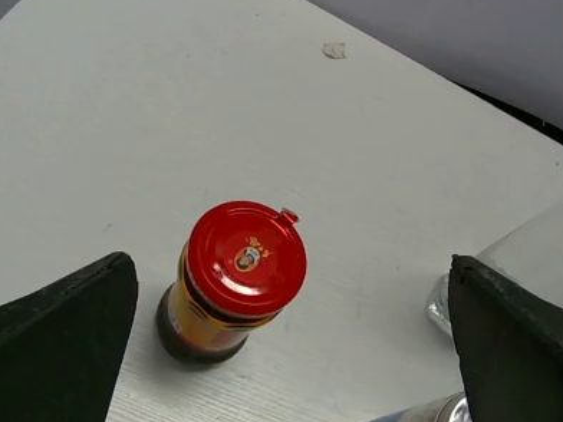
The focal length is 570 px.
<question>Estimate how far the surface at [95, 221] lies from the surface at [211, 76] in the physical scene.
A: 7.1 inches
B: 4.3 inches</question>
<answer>A: 7.1 inches</answer>
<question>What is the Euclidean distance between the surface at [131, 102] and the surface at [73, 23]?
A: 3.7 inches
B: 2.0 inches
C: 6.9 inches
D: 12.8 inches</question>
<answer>A: 3.7 inches</answer>
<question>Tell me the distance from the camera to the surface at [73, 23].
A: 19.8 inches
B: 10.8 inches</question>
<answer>A: 19.8 inches</answer>
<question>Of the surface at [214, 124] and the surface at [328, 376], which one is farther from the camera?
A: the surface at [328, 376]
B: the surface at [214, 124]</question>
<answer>B: the surface at [214, 124]</answer>
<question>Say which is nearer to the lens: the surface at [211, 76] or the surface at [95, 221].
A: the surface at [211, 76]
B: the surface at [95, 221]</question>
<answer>B: the surface at [95, 221]</answer>
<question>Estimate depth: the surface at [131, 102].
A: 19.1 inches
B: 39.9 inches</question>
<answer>A: 19.1 inches</answer>
